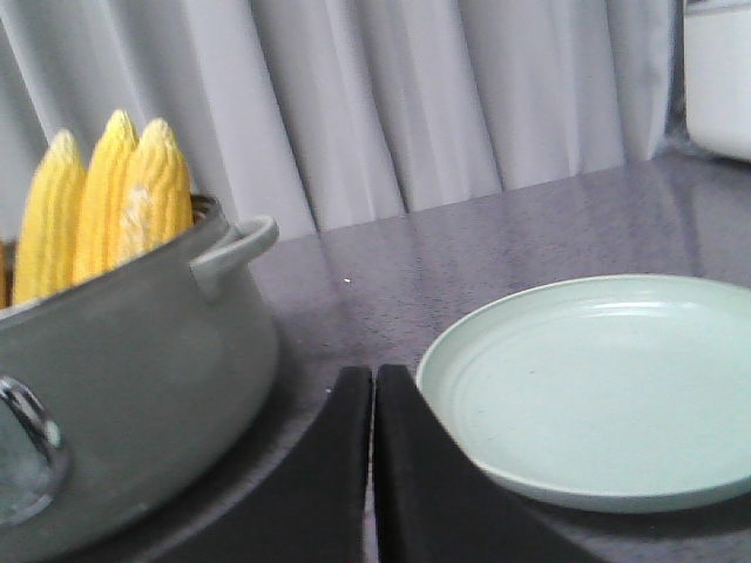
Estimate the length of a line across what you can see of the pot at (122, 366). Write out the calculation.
True span ≈ 12.1 cm
Endpoints: (75, 286), (190, 480)
Span in pixels = √((190 - 75)² + (480 - 286)²) = 226 px
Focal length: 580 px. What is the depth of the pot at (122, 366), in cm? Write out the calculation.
Distance = focal length · true span / span in pixels = 580 · 12.1 / 226 = 31.1 cm
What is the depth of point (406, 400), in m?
0.10
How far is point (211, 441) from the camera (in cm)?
32.2
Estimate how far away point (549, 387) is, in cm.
32.9
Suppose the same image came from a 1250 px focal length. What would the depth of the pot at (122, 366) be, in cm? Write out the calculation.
Distance = focal length · true span / span in pixels = 1250 · 12.1 / 226 = 66.9 cm
